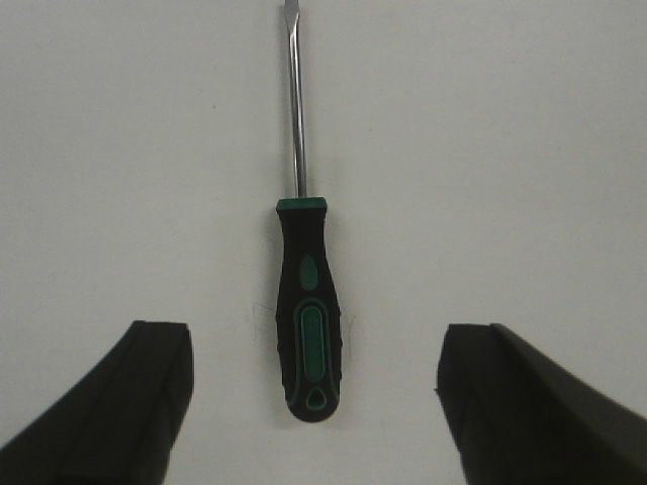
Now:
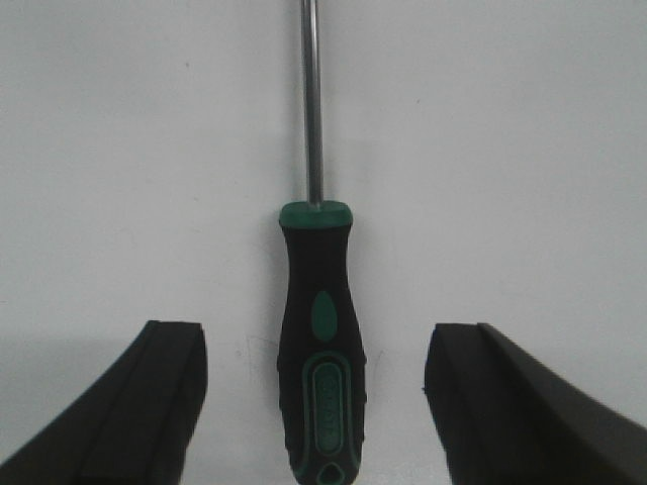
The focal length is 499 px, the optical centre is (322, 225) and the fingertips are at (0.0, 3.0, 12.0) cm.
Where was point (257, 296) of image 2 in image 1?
[260, 272]
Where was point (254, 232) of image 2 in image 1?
[257, 223]
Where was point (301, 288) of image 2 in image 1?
[291, 252]
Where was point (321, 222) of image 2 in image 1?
[306, 205]
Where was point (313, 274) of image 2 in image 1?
[300, 241]
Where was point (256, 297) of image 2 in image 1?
[259, 273]
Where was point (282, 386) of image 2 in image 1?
[279, 333]
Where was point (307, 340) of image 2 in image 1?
[296, 289]
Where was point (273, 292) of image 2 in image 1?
[272, 268]
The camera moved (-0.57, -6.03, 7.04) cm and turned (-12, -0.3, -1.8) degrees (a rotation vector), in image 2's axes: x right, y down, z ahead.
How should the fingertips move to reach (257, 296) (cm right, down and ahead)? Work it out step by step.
Same point in image 1: (260, 272)
Lens distortion: small
With the camera's turn undone = (260, 272) rotated by (12, 0.3, 1.8) degrees = (263, 165)
Parallax in y = 165 − 296 = -131 px
Pixels from centre = 165 − 225 = -60 px
Depth = (focal length × move down − pixels from centre × move ahead) / parallax = (499 × (-6.03) − (-60) × 7.04) / (-131) = (-3008.97 − (-422.4)) / (-131) = -2586.57 / (-131) = 19.7 cm
Right of the camera = (x − centre x) × depth / focal length = (257 − 322) × 19.7 / 499 = -2.6 cm
Down from the camera = (y − centre y) × depth / focal length = (296 − 225) × 19.7 / 499 = 2.8 cm
Offset = (right, down, depth) − fingertips = (-2.6, 2.8, 19.7) − (0.0, 3.0, 12.0) = (-2.6, -0.2, 7.7) cm
Between the fingers? no
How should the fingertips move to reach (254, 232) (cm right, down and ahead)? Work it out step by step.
Same point in image 1: (257, 223)
Lens distortion: small
With the camera's turn undone = (257, 223) rotated by (12, 0.3, 1.8) degrees = (260, 115)
Parallax in y = 115 − 232 = -117 px
Pixels from centre = 115 − 225 = -110 px
Depth = (focal length × move down − pixels from centre × move ahead) / parallax = (499 × (-6.03) − (-110) × 7.04) / (-117) = (-3008.97 − (-774.4)) / (-117) = -2234.57 / (-117) = 19.1 cm
Right of the camera = (x − centre x) × depth / focal length = (254 − 322) × 19.1 / 499 = -2.6 cm
Down from the camera = (y − centre y) × depth / focal length = (232 − 225) × 19.1 / 499 = 0.3 cm
Offset = (right, down, depth) − fingertips = (-2.6, 0.3, 19.1) − (0.0, 3.0, 12.0) = (-2.6, -2.7, 7.1) cm
Between the fingers? no
